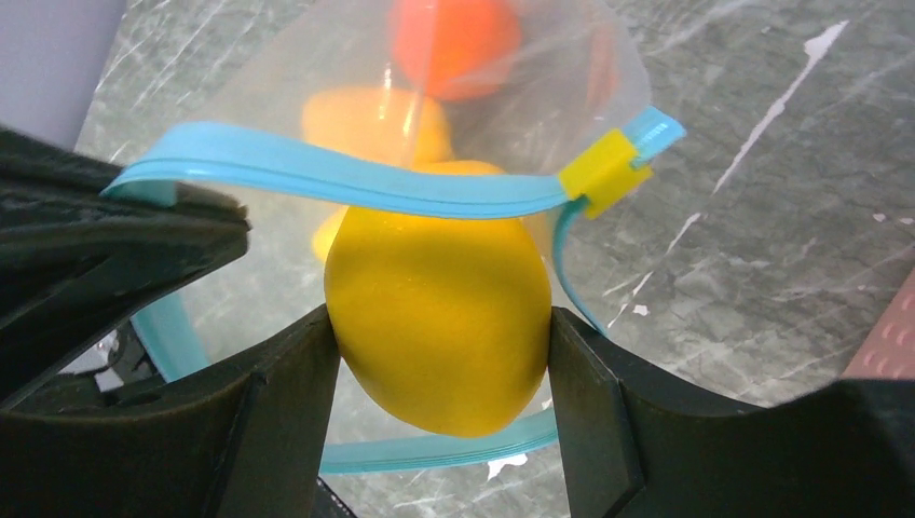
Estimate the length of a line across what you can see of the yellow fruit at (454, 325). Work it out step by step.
Actual size ≈ 6.1 cm
Edges: (330, 316), (549, 332)
Size in the image = √((549 - 330)² + (332 - 316)²) = 220 px
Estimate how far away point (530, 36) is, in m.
0.286
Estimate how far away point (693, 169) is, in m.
0.259
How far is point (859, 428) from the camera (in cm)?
3.5
